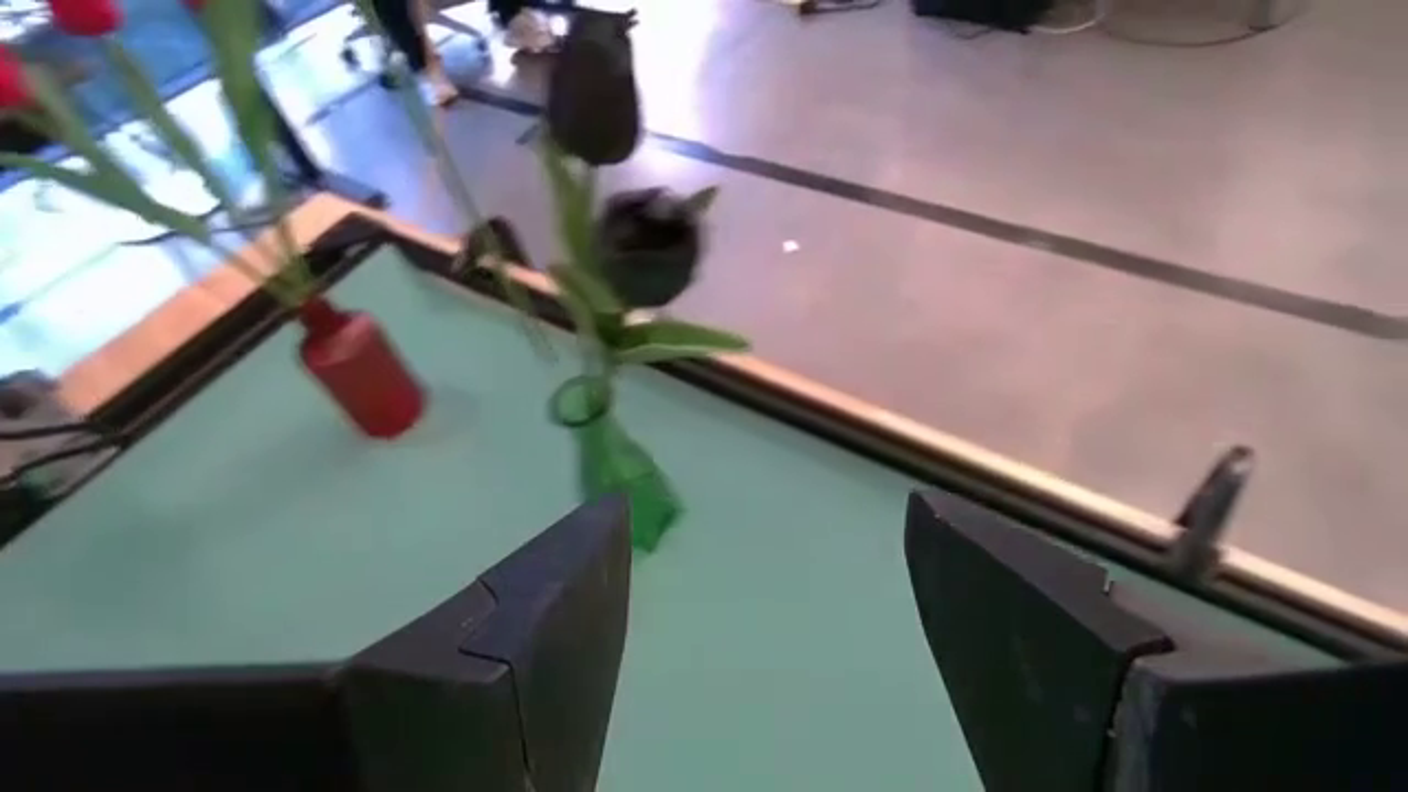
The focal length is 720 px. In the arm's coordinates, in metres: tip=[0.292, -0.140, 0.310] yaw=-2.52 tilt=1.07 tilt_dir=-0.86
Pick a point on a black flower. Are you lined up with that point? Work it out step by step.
Black flower: at (595, 100)
Going straight down, the gripper lands: below the image
Error right in the image ~ -0.052 m
Error up in the image ~ 0.160 m
Image right, in the arm's axes = (cos(yaw), sin(yaw)) = (cos(-2.52), sin(-2.52)) = (-0.813, -0.582)
Image up, in the arm's axes = (-sin(yaw), cos(yaw)) = (0.582, -0.813)
Move = error right * image right + error up * image up = -0.052 * (-0.813, -0.582) + 0.160 * (0.582, -0.813) = (0.135, -0.100) m
Goal = tip + move = (0.292, -0.140) + (0.135, -0.100) = (0.427, -0.240) m
Length of the move = sqrt(0.135**2 + (-0.100)**2) = 0.168 m
Lined up (within 0.02 m)? 0.168 >= 0.02, so no
